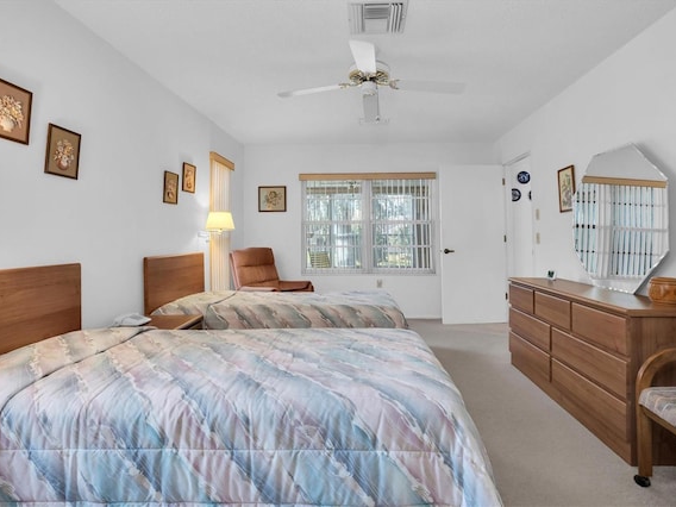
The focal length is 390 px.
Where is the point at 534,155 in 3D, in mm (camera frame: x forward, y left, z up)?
(4034, -2082, 1037)

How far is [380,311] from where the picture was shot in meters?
2.88

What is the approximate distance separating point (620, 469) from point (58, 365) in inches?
104

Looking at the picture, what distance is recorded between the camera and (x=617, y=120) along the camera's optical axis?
271 cm

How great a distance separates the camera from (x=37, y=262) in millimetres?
2118

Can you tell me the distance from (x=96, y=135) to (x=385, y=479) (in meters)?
2.64

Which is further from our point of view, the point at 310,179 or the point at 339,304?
the point at 310,179

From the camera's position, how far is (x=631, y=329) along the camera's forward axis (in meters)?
1.93

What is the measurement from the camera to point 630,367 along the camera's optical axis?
1930 millimetres

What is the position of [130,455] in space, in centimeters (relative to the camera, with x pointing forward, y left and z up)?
(126, 66, -64)

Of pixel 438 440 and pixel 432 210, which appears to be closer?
pixel 438 440

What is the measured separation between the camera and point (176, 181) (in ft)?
11.6

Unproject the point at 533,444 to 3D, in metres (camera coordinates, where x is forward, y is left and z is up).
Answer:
(2.17, -1.11, -1.08)

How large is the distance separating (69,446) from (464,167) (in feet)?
16.0

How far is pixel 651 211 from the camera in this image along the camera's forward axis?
234 cm

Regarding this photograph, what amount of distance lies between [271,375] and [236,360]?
11.1 inches

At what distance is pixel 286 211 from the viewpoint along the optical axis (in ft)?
18.1

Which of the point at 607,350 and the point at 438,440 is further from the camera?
the point at 607,350

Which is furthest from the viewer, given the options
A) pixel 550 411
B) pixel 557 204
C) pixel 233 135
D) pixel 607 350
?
pixel 233 135

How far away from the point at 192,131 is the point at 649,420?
4083 mm

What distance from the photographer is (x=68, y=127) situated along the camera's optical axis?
2332 millimetres

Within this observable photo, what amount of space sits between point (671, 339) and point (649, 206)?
88cm

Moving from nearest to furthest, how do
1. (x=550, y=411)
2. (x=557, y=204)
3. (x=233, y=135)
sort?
(x=550, y=411), (x=557, y=204), (x=233, y=135)
